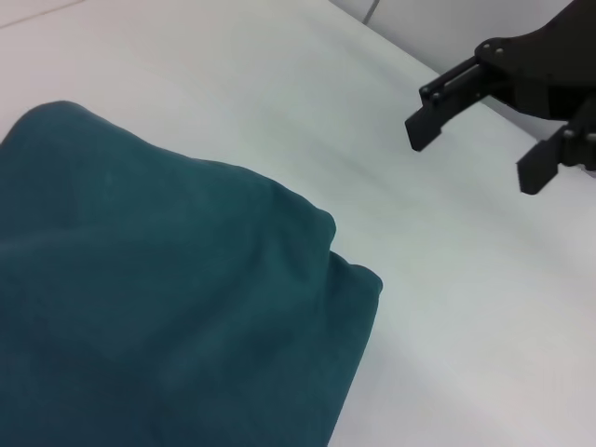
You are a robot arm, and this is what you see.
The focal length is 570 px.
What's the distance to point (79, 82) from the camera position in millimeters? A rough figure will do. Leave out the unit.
413

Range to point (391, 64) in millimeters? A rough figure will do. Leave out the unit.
652

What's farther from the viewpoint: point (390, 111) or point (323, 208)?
point (390, 111)

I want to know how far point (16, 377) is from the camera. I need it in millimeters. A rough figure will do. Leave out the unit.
259

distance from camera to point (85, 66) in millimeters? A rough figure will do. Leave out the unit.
427

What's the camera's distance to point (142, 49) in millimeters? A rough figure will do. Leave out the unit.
471

